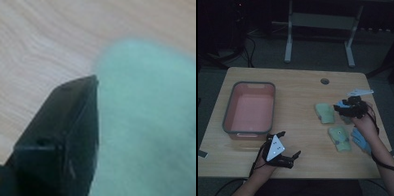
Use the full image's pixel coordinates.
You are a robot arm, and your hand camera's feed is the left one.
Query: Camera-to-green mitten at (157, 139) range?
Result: Around 20cm.
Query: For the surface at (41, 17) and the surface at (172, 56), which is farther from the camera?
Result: The surface at (41, 17).
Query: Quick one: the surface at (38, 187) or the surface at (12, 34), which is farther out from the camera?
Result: The surface at (12, 34).
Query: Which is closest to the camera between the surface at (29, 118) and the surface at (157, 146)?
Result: The surface at (157, 146).
